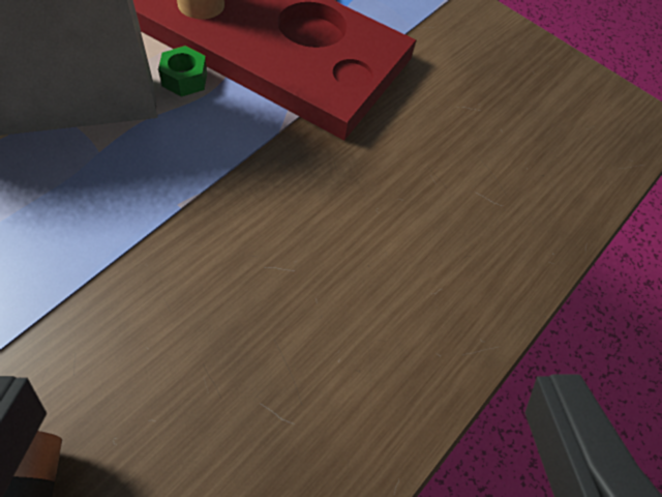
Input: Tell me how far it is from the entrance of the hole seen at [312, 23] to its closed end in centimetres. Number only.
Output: 1
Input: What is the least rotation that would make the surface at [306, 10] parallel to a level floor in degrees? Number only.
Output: 90
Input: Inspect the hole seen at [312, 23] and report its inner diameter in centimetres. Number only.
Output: 5
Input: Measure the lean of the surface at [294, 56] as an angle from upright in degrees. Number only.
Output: 90
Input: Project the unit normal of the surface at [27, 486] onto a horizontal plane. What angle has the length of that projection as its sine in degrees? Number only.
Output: 62
